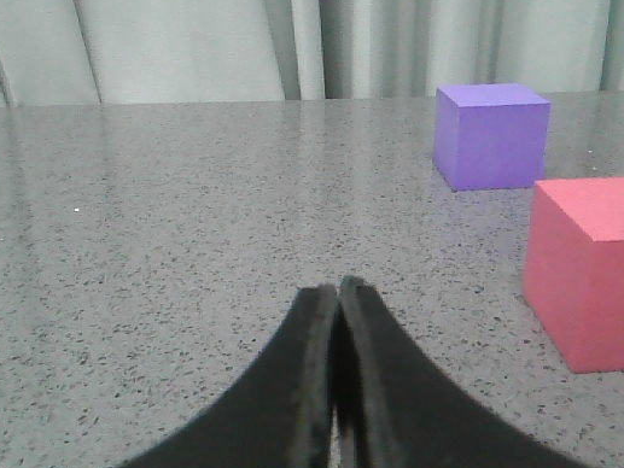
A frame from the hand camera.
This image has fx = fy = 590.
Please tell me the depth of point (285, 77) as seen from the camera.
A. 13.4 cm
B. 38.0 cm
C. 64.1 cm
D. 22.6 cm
C
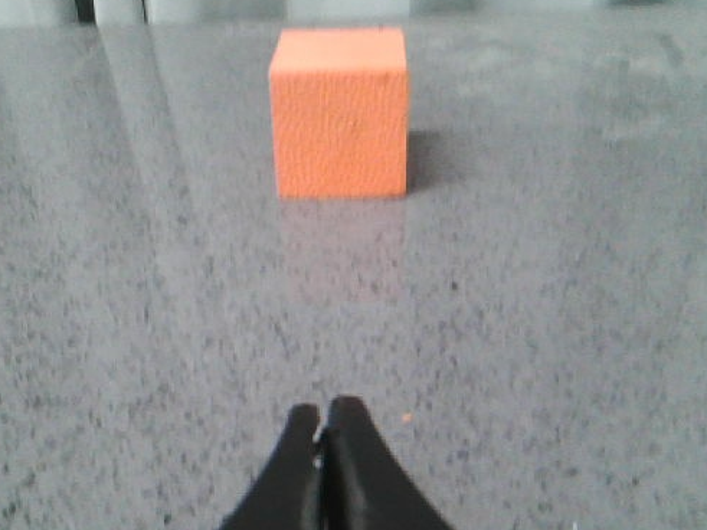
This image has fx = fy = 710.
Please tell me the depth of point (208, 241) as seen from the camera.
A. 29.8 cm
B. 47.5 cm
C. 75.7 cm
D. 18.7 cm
A
